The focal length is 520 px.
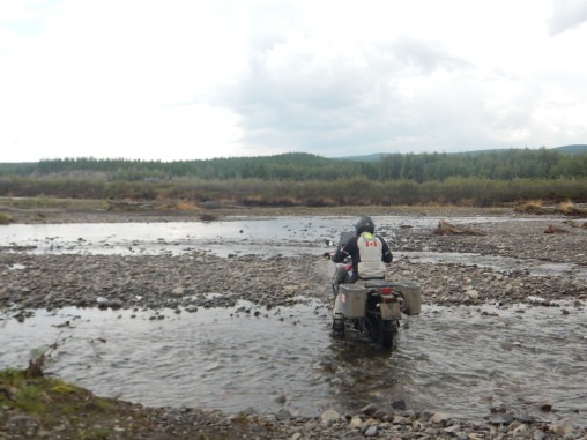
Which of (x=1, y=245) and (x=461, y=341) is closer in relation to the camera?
(x=461, y=341)

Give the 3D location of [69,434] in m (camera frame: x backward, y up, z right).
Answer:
(-6.03, -2.56, -2.66)

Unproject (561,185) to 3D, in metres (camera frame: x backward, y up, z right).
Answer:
(-77.65, 4.89, 38.47)

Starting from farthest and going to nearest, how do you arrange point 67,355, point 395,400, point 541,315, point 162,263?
point 162,263 > point 541,315 > point 67,355 > point 395,400

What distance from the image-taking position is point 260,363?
10293 millimetres

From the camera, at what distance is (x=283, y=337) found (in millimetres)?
12061

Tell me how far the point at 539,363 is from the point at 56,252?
23.5 metres

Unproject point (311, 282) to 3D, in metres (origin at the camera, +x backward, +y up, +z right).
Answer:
(-18.65, -2.24, 0.62)

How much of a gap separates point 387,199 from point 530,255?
2000 inches

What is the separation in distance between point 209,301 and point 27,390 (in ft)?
28.1

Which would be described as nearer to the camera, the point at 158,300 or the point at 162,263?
the point at 158,300

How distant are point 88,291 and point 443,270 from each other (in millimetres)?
13008

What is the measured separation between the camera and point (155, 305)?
15.1 metres

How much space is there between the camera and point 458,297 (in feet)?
52.4

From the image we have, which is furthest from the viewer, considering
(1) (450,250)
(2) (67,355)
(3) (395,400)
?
(1) (450,250)

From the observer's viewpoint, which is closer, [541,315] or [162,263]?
[541,315]

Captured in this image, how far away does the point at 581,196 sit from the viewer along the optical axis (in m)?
75.9

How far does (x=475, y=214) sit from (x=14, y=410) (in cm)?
5759

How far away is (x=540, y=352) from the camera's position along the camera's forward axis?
11.0 meters

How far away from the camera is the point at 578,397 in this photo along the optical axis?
8601 mm

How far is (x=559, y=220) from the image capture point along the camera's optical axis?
155 feet

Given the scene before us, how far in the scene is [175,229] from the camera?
139 feet

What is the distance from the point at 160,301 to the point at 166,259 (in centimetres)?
835
